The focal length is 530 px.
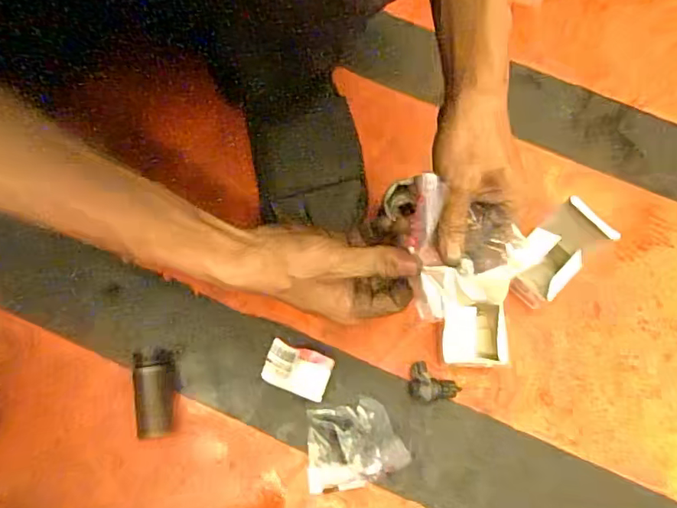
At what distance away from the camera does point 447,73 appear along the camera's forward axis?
0.394 m

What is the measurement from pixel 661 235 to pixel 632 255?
0.043m

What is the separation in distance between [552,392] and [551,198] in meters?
0.202

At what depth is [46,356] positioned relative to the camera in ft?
1.662

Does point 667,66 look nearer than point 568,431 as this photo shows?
No

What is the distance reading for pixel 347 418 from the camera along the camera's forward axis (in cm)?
48.2

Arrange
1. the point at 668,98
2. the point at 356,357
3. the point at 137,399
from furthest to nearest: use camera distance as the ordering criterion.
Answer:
1. the point at 668,98
2. the point at 356,357
3. the point at 137,399

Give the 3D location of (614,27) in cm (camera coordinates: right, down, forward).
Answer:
(34.1, -27.9, 66.0)

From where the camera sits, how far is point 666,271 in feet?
1.850

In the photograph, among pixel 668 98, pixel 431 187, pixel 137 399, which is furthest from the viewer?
pixel 668 98

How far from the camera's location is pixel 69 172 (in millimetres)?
434

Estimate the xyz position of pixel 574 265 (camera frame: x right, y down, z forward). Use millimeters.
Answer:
(225, 11, 507)

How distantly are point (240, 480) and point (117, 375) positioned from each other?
153mm

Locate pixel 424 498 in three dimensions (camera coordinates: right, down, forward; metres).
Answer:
(0.079, 0.224, 0.487)

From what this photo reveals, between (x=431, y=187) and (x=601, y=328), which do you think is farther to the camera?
(x=601, y=328)

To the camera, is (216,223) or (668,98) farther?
(668,98)

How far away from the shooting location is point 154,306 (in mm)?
526

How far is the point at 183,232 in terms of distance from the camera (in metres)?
0.370

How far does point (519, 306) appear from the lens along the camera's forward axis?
0.540 m

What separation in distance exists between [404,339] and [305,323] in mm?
99

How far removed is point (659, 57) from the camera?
655 mm

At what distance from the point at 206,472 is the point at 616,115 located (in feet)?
1.956
